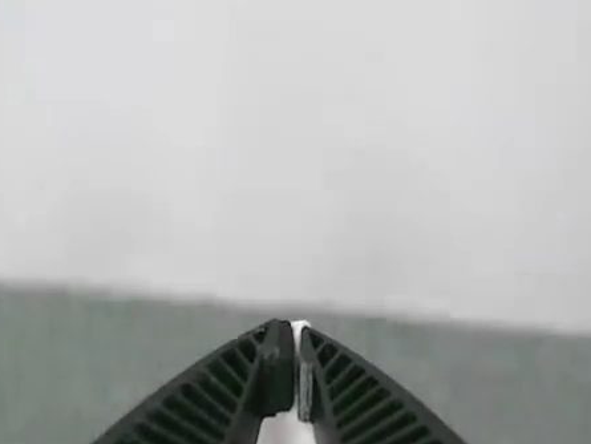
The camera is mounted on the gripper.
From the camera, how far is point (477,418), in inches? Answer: 18.2
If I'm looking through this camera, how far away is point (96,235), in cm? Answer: 50.5
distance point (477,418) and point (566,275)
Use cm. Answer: 16.4
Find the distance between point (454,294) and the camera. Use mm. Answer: 543
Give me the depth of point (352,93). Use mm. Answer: 436
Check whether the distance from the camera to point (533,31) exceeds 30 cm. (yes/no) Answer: Yes
